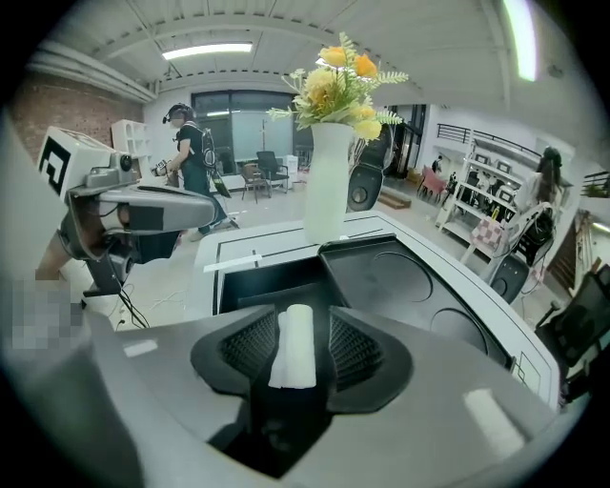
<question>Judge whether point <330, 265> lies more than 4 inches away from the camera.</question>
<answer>yes</answer>
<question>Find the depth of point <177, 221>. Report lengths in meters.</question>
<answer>Measured from the camera, point <177, 221> is 0.099 meters away.</answer>
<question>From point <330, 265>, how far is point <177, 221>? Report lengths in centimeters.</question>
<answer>distance from point <330, 265> to point <177, 221> is roughly 16.3 centimeters</answer>
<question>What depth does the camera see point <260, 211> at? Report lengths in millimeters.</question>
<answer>Point <260, 211> is at a depth of 2435 millimeters.</answer>
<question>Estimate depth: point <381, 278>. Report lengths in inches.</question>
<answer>In camera coordinates, point <381, 278> has a depth of 6.0 inches.</answer>
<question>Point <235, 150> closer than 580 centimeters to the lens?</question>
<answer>yes</answer>
